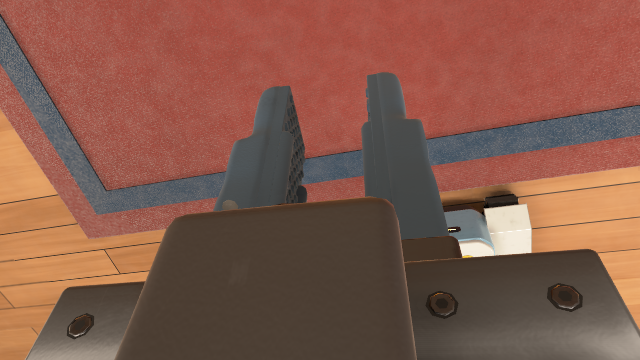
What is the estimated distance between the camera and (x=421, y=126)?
4.66 inches

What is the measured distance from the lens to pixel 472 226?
43.57 inches

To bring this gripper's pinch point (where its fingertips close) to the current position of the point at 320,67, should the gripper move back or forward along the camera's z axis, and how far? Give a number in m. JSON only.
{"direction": "forward", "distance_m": 0.904}

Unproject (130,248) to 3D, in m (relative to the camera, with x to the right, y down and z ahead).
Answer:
(-0.654, 0.236, 1.509)

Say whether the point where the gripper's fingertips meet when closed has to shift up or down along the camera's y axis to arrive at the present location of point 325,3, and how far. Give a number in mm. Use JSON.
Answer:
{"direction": "up", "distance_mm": 371}

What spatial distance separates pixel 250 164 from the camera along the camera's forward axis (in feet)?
0.385

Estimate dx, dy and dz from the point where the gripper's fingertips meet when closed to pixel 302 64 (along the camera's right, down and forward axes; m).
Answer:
(-0.047, -0.257, 0.905)

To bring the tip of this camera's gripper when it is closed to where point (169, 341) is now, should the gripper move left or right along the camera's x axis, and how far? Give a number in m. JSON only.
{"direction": "left", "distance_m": 0.020}

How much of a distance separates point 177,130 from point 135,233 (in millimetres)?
469

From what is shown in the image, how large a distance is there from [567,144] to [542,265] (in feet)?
3.864

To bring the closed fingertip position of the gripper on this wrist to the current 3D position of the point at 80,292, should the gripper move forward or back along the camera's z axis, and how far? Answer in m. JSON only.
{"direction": "back", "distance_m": 0.075}

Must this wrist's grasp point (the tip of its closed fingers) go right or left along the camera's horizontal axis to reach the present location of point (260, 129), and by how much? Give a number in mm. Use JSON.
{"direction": "left", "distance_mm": 23}

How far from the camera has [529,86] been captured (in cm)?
102.8

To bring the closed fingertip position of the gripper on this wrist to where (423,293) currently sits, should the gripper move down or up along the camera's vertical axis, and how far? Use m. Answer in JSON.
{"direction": "down", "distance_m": 0.042}

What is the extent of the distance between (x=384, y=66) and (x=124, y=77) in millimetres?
667

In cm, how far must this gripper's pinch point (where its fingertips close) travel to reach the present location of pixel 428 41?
92.3

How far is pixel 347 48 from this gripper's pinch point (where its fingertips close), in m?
0.919

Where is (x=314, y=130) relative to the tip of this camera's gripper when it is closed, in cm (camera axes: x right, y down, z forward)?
(-1.9, -10.7, 99.9)

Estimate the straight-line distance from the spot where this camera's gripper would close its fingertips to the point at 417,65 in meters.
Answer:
0.936

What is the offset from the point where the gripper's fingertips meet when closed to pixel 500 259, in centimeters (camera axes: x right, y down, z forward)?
(2.5, 3.7, -8.5)
